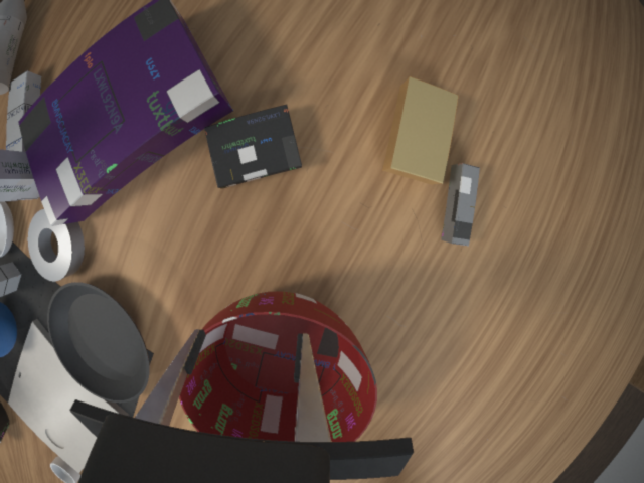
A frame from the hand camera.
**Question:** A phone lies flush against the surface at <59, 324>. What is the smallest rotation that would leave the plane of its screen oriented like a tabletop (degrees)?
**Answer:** 49

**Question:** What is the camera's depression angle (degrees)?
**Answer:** 81

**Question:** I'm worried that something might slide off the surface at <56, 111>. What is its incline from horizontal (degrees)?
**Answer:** 0

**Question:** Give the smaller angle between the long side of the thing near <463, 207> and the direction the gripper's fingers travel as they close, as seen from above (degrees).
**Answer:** 82

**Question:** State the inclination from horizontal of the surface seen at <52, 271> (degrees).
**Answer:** 0

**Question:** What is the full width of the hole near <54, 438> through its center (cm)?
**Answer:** 3.7

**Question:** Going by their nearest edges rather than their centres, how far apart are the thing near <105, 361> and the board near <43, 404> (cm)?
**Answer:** 1.3

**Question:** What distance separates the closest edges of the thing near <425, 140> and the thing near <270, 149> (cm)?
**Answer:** 6.2

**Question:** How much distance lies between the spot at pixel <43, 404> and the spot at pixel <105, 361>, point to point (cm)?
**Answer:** 16.7

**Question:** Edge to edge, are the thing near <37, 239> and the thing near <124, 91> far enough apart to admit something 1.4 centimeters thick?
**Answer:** no

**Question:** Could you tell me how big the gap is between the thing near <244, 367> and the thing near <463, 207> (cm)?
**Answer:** 10.1

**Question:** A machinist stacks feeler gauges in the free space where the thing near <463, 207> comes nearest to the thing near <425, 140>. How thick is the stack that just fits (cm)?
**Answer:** 1.5

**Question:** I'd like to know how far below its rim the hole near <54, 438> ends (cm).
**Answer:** 0.3

